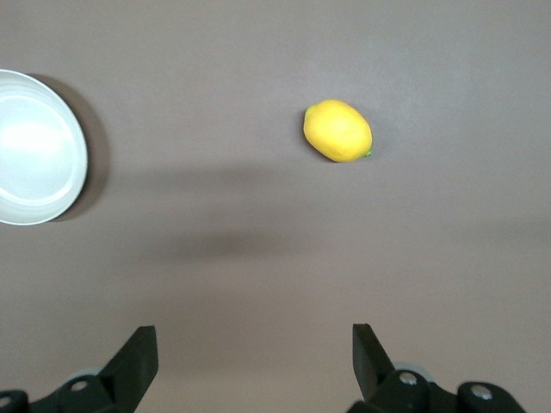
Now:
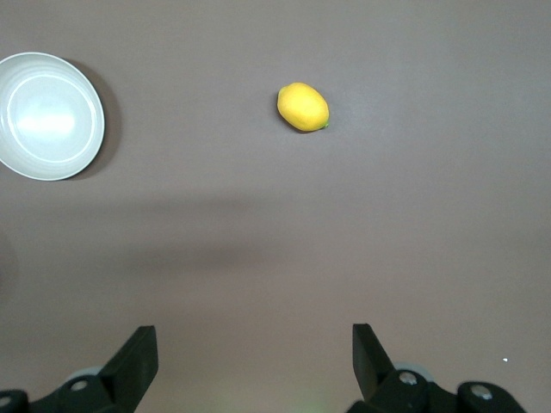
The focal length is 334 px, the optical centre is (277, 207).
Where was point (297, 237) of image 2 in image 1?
[327, 288]
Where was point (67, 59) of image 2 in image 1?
[40, 75]
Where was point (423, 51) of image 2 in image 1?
[503, 49]
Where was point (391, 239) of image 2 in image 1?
[447, 293]
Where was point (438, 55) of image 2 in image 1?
[526, 53]
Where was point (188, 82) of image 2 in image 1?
[188, 99]
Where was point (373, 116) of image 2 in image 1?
[429, 139]
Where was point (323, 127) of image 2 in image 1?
[363, 156]
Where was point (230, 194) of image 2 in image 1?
[244, 238]
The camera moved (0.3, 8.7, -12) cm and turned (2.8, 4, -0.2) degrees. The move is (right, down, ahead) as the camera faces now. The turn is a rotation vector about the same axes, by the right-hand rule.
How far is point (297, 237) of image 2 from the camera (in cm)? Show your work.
In image 1: (327, 288)
Lens distortion: small
Corrected for the turn = (327, 288) rotated by (-2.8, -4, 0.2) degrees = (304, 305)
Parallax in y = 305 − 237 = 68 px
Pixels from centre = 305 − 207 = 98 px
Depth = (focal length × move down − pixels from centre × move ahead) / parallax = (334 × 8.7 − 98 × (-12)) / 68 = (2905.8 − (-1176)) / 68 = 4081.8 / 68 = 60.0 cm
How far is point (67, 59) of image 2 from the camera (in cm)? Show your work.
In image 1: (40, 75)
Lens distortion: small
Corrected for the turn = (40, 75) rotated by (-2.8, -4, 0.2) degrees = (8, 86)
Parallax in x = 8 − 67 = -59 px
Pixels from centre = 8 − 277 = -269 px
Depth = (focal length × move right − pixels from centre × move ahead) / parallax = (334 × 0.3 − (-269) × (-12)) / (-59) = (100.2 − 3228) / (-59) = -3127.8 / (-59) = 53.0 cm
